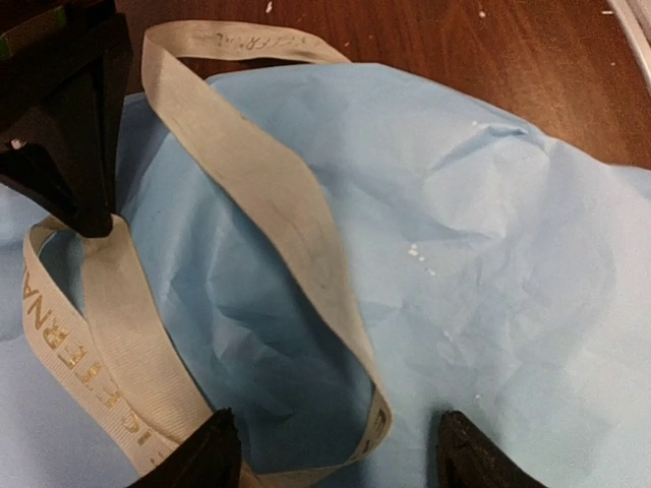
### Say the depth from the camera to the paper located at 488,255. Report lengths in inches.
approximately 3.4 inches

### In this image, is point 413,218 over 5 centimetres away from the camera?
yes

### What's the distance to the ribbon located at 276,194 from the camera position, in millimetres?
approximately 104 millimetres

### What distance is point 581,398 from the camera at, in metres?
approximately 0.070 metres

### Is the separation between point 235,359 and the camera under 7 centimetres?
no

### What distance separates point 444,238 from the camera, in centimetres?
approximately 9.0 centimetres

